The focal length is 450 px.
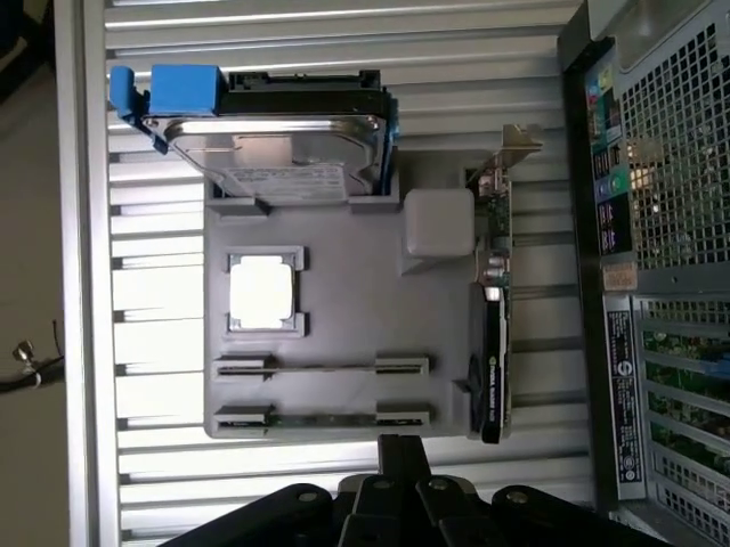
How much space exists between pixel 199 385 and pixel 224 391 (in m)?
0.023

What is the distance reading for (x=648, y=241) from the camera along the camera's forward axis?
262mm

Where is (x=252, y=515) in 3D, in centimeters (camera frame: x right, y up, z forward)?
(-2.3, -4.9, 9.2)

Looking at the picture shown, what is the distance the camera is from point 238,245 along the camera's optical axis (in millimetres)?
325

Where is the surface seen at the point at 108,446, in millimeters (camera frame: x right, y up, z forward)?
(-189, -124, 328)

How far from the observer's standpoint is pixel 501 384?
0.250m

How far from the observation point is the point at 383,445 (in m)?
0.140

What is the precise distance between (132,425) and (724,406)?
378 mm

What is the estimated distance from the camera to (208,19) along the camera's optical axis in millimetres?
345

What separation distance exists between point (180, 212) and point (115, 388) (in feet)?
0.458

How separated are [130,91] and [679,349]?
1.046 feet

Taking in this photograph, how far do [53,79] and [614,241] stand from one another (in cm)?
147.9

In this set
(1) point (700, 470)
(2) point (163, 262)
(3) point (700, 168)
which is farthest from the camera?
(2) point (163, 262)

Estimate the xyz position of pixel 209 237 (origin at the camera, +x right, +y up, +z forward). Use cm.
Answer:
(-11.3, 3.0, 32.7)

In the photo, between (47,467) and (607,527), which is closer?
(607,527)

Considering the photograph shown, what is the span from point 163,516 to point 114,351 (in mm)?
127

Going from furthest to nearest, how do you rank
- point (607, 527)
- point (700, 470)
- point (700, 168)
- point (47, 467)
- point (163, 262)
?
1. point (47, 467)
2. point (163, 262)
3. point (700, 470)
4. point (700, 168)
5. point (607, 527)

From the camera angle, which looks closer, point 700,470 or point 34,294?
point 700,470

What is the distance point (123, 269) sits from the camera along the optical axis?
0.336m

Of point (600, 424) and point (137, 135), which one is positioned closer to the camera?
point (600, 424)

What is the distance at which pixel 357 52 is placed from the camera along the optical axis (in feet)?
1.127

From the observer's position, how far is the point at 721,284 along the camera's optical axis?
21.0 cm

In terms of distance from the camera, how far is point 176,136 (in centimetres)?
18.9
